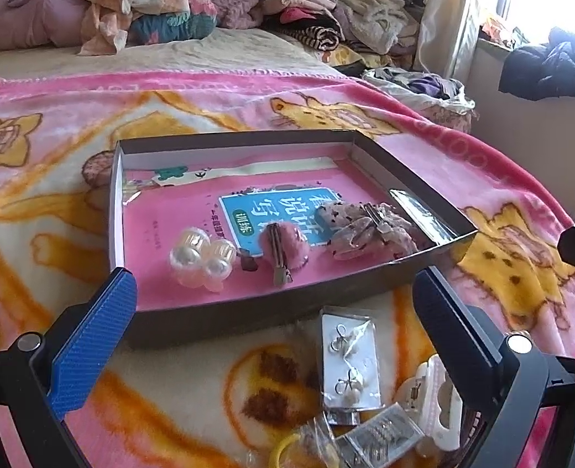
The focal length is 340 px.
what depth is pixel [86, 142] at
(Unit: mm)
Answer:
It's 366 mm away.
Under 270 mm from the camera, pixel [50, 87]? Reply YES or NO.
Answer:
NO
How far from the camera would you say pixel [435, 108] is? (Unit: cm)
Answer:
Its depth is about 125.3 cm.
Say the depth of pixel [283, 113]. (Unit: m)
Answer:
Close to 0.550 m.
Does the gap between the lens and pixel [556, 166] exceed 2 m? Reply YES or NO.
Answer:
NO
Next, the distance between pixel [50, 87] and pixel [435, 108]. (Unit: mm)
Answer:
roughly 1340 mm
